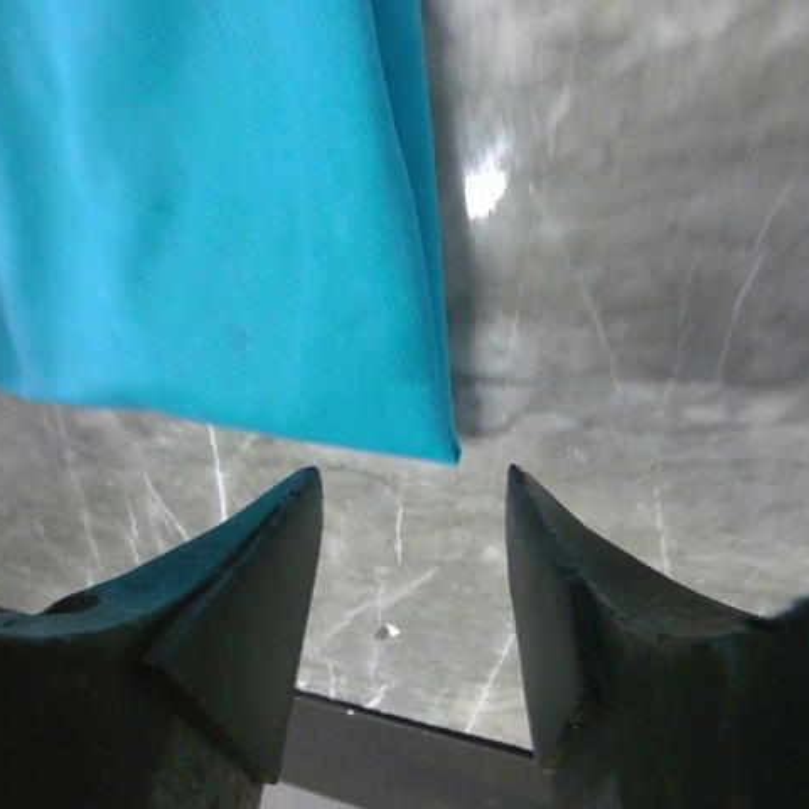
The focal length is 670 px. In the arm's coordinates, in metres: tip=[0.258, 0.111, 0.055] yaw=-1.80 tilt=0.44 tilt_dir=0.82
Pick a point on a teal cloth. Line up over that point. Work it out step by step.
Teal cloth: at (160, 206)
Where the gripper would land: (478, 374)
Gap right in the image ≈ -0.079 m
Gap up in the image ≈ 0.044 m
Image right, in the arm's axes = (cos(yaw), sin(yaw)) = (cos(-1.80), sin(-1.80)) = (-0.227, -0.974)
Image up, in the arm's axes = (-sin(yaw), cos(yaw)) = (0.974, -0.227)
Move = gap right · image right + gap up · image up = -0.079 · (-0.227, -0.974) + 0.044 · (0.974, -0.227) = (0.061, 0.067) m
Target = tip + move = (0.258, 0.111) + (0.061, 0.067) = (0.319, 0.178) m
Distance to move = √(0.061² + 0.067²) = 0.091 m
Already lined up (within 0.02 m)? 0.091 ≥ 0.02, so no
